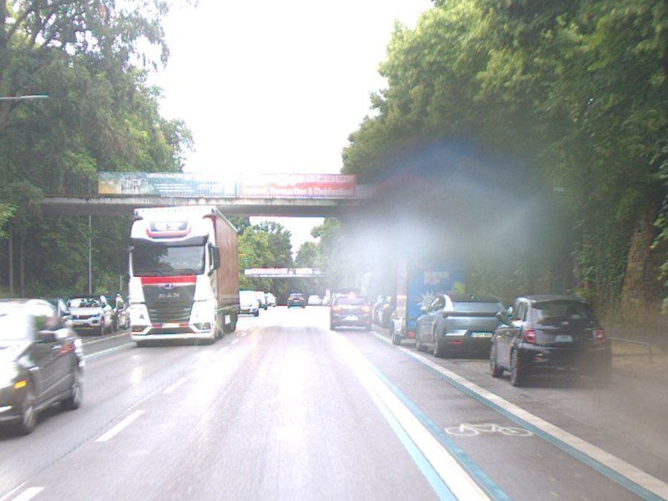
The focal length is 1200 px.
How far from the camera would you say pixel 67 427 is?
13697 mm

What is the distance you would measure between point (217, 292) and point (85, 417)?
23565mm

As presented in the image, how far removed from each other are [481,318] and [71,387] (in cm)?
1514

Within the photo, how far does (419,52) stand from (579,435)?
18813 mm

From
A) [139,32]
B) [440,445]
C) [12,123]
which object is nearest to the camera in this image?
[440,445]

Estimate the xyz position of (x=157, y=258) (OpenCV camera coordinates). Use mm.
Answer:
(-5448, 245, 37026)

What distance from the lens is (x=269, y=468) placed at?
34.5 ft

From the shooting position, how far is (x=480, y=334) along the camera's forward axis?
95.3 feet

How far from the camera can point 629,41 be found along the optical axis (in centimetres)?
2278

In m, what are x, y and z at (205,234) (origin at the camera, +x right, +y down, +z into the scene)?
(-3.88, -0.47, 36.23)

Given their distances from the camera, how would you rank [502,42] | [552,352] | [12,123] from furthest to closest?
1. [12,123]
2. [502,42]
3. [552,352]

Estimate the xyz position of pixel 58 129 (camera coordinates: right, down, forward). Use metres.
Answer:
(-10.89, -4.55, 47.42)

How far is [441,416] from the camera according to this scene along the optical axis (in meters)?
15.3

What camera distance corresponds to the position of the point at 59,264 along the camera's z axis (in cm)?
5922

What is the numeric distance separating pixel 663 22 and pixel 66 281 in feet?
181

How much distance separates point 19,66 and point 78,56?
252 cm

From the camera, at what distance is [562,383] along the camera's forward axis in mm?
21369

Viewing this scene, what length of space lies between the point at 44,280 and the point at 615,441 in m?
54.4

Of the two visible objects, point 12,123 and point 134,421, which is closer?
point 134,421

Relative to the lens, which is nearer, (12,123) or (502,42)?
(502,42)

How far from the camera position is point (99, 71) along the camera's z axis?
4870cm

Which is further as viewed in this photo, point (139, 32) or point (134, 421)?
point (139, 32)

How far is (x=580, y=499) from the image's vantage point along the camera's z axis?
914cm
